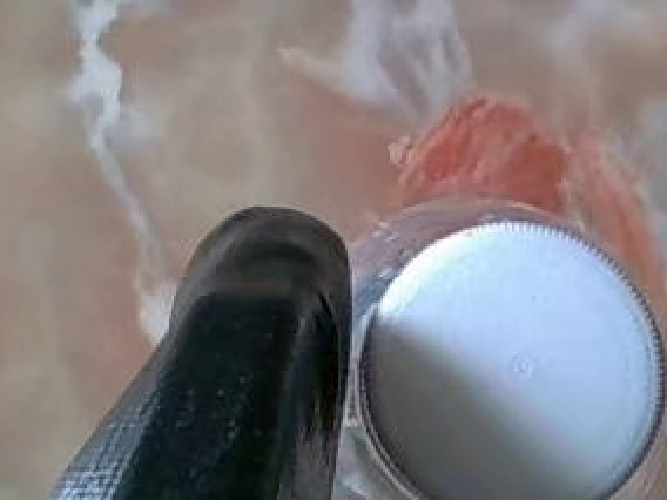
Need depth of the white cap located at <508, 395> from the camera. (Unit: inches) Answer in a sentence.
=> Along the camera's viewing axis, the white cap located at <508, 395> is 3.6 inches out.
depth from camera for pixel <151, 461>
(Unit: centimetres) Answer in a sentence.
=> Pixel <151, 461> lies at roughly 6.5 centimetres from the camera.
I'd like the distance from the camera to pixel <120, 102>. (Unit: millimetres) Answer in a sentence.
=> The distance between the lens and pixel <120, 102> is 241 millimetres.
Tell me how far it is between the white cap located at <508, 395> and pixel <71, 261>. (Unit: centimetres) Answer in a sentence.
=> The straight-line distance between the white cap located at <508, 395> and pixel <71, 261> is 16.3 centimetres.
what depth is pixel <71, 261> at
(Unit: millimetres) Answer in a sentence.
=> The estimated depth of pixel <71, 261> from the camera is 235 millimetres.
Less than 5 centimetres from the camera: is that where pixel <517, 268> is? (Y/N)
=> N
